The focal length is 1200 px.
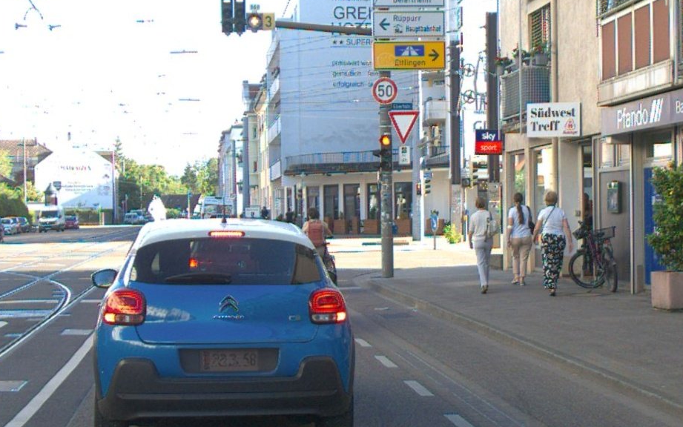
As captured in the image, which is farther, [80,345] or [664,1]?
[664,1]

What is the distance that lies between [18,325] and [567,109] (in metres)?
10.7

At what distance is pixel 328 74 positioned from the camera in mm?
78415

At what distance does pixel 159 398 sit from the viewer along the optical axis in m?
7.30

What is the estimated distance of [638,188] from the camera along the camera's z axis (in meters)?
19.2

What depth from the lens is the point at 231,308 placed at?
24.4ft

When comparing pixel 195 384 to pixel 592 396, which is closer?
pixel 195 384

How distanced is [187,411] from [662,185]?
1051 centimetres

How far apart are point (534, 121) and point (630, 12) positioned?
4.59 metres

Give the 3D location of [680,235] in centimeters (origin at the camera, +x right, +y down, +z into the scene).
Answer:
(455, 28, 1594)

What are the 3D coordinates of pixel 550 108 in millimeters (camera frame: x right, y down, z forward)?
(3901, -1867, 22213)

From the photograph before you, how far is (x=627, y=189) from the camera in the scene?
20.1 m

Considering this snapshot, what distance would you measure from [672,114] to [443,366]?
620cm

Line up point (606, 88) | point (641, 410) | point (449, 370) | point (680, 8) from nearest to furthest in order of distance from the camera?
1. point (641, 410)
2. point (449, 370)
3. point (680, 8)
4. point (606, 88)

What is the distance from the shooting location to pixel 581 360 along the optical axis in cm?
1156

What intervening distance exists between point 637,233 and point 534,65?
5463 millimetres

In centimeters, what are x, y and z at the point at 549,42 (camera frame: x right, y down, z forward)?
(426, -334, 2440)

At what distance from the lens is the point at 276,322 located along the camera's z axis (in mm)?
7458

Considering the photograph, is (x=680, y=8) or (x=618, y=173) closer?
(x=680, y=8)

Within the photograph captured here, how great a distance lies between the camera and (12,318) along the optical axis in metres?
17.7

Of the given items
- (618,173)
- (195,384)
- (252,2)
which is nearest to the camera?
(195,384)

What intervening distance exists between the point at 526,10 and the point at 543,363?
48.2 ft

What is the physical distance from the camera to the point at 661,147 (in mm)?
19228
